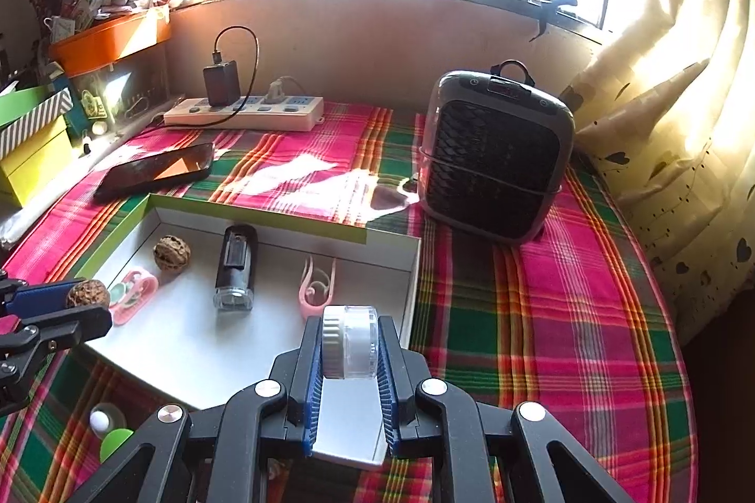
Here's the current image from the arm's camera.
1. Quick one: depth of the walnut at (172, 254)? Use a full sentence.
The walnut at (172, 254) is at a depth of 21.7 cm.
2. For my lab report, what is the width of the white cap at (349, 327)? Use a full sentence.
The white cap at (349, 327) has a width of 1.9 cm.
3. From the camera, how far is the white cap at (349, 327)? Use a full sentence.
The range from the camera to the white cap at (349, 327) is 10.5 cm.
4. How distant is the walnut at (172, 254) from the white cap at (349, 327)? Use a full sentence.
distance from the white cap at (349, 327) to the walnut at (172, 254) is roughly 17.4 cm
